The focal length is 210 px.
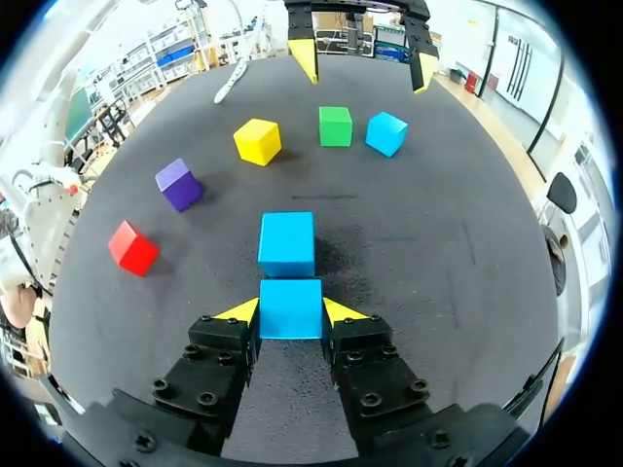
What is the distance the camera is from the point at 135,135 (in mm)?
268

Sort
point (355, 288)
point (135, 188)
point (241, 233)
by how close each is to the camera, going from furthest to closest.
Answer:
point (135, 188), point (241, 233), point (355, 288)

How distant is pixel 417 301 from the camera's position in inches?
4.43

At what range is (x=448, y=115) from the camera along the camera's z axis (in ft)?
0.76

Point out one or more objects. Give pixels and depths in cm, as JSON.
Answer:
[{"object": "blue cube", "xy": [289, 301], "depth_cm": 9.4}]

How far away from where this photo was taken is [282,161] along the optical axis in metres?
0.18

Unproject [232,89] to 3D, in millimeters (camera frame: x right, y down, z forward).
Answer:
(-116, -243, 296)

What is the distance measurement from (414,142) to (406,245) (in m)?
0.13

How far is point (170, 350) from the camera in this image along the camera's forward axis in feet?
0.34

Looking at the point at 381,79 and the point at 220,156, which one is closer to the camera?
the point at 220,156

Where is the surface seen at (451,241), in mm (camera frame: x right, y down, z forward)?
(123, 13, 130)

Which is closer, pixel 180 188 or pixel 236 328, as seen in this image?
pixel 236 328

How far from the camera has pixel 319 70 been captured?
320 mm

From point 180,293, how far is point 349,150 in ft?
0.63

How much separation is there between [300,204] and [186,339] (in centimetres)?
13.0

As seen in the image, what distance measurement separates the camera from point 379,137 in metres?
0.17

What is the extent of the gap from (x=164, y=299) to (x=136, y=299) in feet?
0.11

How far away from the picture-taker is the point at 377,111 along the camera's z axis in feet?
0.74
